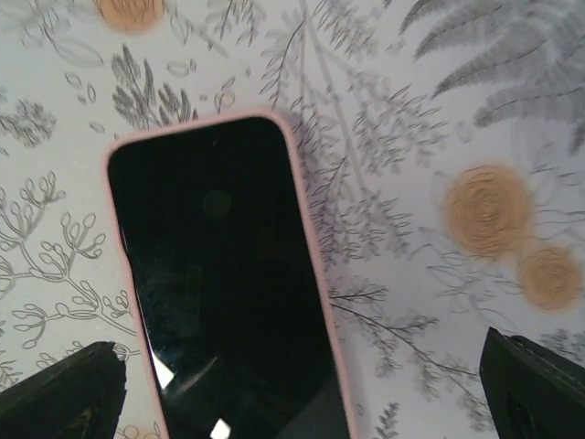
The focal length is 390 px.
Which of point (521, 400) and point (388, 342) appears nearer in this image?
point (521, 400)

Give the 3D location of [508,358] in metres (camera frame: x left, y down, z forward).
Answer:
(-0.050, 0.032, 0.088)

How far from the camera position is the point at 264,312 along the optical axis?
15.5 cm

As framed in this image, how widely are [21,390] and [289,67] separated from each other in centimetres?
14.1

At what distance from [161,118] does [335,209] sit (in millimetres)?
81

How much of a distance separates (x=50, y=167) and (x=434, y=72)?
0.164 m

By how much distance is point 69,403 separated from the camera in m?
0.076

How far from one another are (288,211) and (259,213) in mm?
11

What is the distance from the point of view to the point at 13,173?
161 mm

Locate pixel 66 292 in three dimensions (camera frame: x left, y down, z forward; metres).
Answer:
(0.093, 0.030, 0.162)

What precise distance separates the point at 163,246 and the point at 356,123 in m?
0.093

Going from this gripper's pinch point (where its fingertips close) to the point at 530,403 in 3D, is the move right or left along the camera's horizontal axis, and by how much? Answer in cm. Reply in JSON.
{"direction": "right", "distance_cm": 4.5}

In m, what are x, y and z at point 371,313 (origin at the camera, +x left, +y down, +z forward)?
(-0.034, 0.040, 0.166)

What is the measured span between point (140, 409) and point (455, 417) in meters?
0.135

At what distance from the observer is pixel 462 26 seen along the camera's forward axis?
166mm

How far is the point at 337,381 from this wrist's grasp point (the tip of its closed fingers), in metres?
0.072

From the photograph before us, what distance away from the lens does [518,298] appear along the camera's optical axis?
0.551 feet

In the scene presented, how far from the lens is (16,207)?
161mm

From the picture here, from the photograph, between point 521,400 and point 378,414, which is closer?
point 521,400

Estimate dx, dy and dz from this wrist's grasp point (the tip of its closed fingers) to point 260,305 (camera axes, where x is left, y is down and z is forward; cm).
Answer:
(1.7, -0.1, 6.0)

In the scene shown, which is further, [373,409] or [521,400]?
[373,409]

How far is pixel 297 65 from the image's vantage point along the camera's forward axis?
0.164 metres

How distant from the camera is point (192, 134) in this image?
15.0 centimetres

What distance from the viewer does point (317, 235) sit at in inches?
6.50

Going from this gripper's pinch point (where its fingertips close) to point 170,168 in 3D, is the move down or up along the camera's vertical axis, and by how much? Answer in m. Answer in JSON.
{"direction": "up", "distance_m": 0.054}
